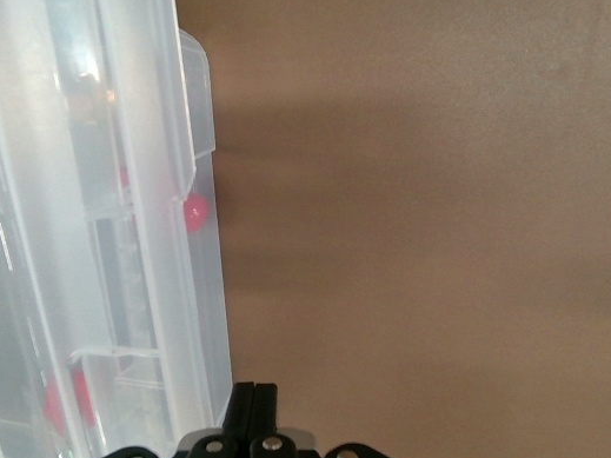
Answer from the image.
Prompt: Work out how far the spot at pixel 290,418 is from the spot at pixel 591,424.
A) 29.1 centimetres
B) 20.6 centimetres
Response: B) 20.6 centimetres

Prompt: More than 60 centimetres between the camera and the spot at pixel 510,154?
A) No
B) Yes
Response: A) No

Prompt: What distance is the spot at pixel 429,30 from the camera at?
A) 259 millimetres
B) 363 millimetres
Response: A) 259 millimetres

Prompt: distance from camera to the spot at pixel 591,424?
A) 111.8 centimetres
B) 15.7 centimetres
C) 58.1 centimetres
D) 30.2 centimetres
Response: D) 30.2 centimetres

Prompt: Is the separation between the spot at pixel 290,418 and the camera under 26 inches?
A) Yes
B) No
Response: A) Yes

